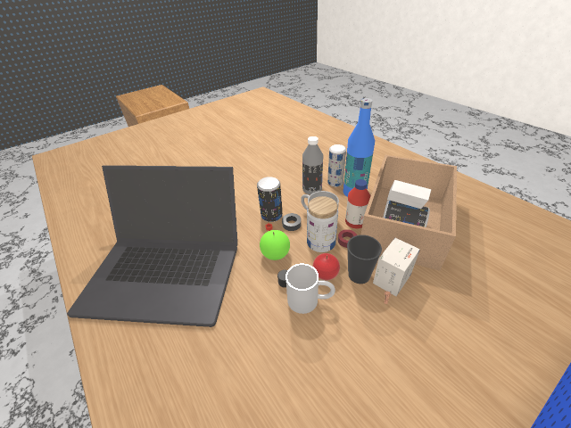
Need depth of the cup @ <363, 251> from the camera. Tell me briefly.
=> I'd estimate 72.5 cm.
Range to the laptop @ <165, 246>? Tell me briefly.
=> Around 82.9 cm.
Can you tell if point <312, 137> is closer to the camera than point <137, 298>?
=> No
Find which of point <338, 348> and point <276, 255> lies farther from the camera. Tell me briefly.
=> That's point <276, 255>.
